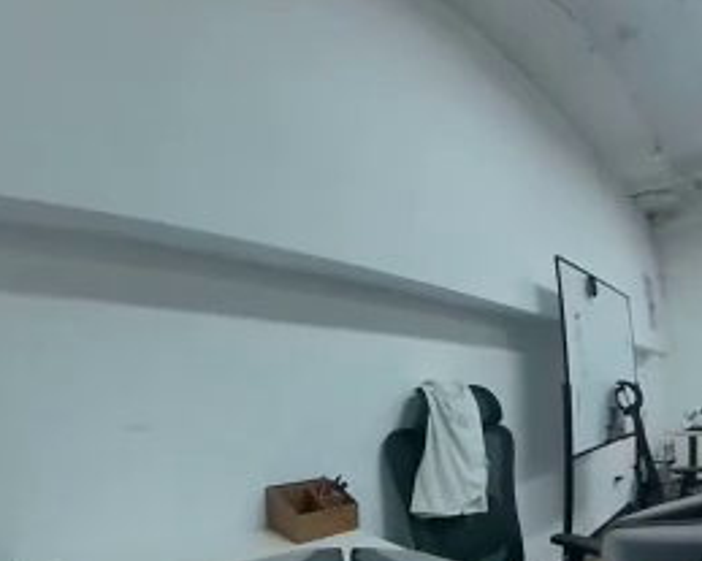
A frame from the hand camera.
I want the one farther from the camera, pixel <283, 42> or pixel <407, 104>.

Pixel <407, 104>

Need to know the nearer one: pixel <603, 505> or pixel <372, 131>.

Pixel <372, 131>

how far away is pixel <668, 17> from the camera in this shot
(in feet)

6.4 feet

